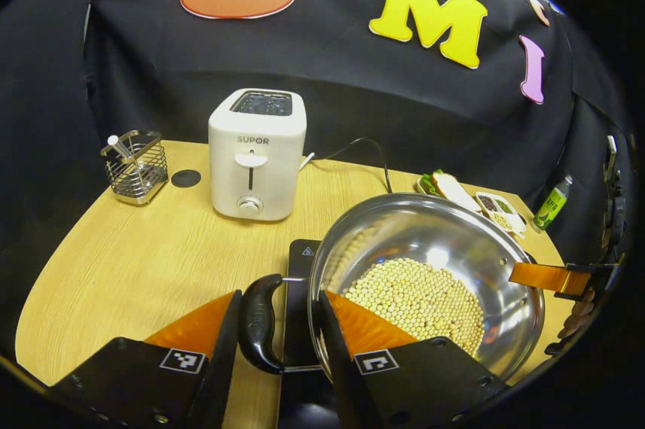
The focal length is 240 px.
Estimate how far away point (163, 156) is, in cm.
34.5
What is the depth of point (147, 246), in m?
0.261
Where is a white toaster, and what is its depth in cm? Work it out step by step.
Position in the image: (257, 120)
Edges: (209, 148), (301, 158)
Apparent size = sqrt((301 - 209)^2 + (158 - 148)^2) = 93 px
Actual size ≈ 10.6 cm
Depth = focal length * actual size / apparent size = 240 * 10.6 / 93 = 27.4 cm
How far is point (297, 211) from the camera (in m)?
0.371
